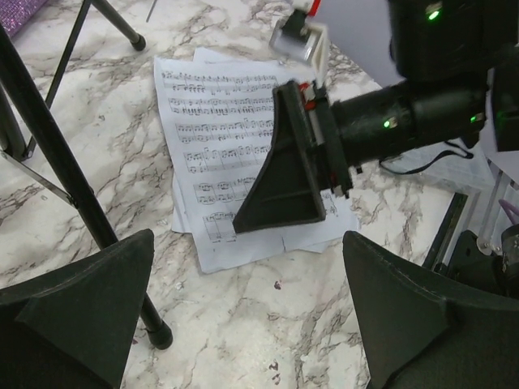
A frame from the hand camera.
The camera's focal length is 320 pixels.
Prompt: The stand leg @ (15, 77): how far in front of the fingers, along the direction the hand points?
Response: 2.4 inches

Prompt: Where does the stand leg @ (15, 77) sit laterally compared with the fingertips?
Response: left by 4.4 inches

